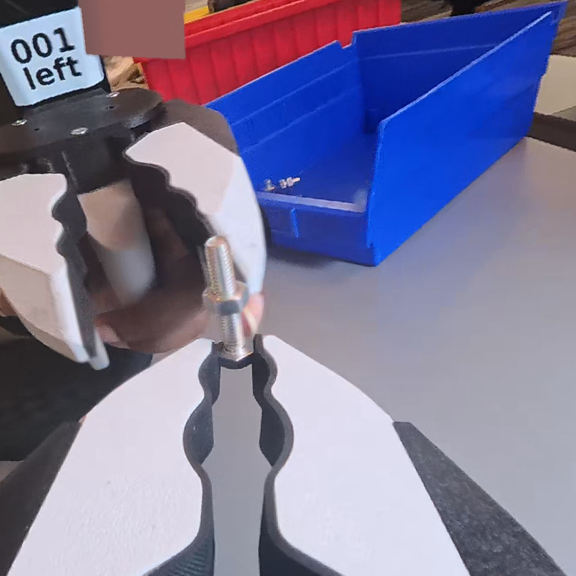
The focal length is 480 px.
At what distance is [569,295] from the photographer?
1.005ft

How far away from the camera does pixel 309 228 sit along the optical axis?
376mm

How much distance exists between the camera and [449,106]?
1.219 feet

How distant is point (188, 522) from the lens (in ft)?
0.22

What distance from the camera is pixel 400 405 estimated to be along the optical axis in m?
0.25

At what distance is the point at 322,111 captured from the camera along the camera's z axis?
22.84 inches

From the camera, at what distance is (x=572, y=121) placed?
0.53 meters

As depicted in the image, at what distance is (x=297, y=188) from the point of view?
0.54 metres

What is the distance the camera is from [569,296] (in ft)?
1.00
